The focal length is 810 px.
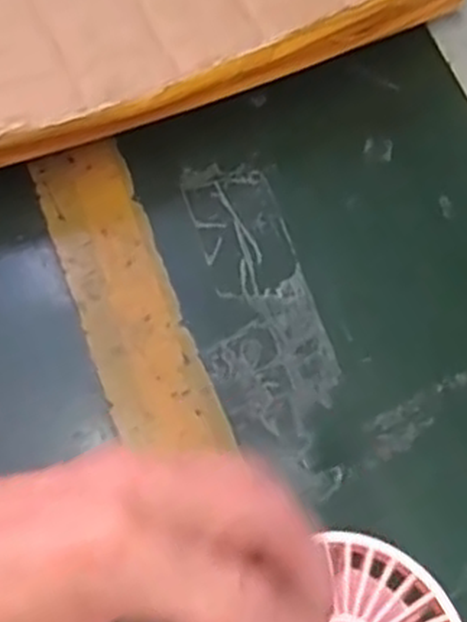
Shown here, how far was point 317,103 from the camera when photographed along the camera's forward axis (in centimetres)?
45.0

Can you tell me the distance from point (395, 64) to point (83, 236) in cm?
20.4

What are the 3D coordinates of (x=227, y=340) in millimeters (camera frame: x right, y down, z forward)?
(-3, 14, 399)

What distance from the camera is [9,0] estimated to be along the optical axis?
464 mm

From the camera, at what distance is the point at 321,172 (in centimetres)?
44.1

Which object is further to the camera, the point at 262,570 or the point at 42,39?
the point at 42,39

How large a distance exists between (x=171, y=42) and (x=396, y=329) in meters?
0.213

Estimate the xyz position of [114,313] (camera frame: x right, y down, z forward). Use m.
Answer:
(-0.058, 0.001, 0.401)

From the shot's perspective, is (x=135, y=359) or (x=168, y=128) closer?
(x=135, y=359)

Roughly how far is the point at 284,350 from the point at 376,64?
0.180 metres

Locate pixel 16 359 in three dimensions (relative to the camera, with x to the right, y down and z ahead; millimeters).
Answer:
(-104, 23, 390)

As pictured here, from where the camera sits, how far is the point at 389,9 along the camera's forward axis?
0.411m

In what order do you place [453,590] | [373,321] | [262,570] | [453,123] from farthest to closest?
[453,123], [373,321], [453,590], [262,570]

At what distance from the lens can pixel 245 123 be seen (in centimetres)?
44.2

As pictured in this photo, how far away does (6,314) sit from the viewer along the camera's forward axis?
0.399 meters

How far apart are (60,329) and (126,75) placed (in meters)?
0.156

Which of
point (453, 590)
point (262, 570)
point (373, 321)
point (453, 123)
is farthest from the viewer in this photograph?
point (453, 123)

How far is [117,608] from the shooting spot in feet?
0.707

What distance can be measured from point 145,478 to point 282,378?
6.50 inches

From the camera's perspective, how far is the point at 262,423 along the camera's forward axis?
1.262 ft

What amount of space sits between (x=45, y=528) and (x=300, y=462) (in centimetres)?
17.2

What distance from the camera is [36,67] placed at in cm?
43.9
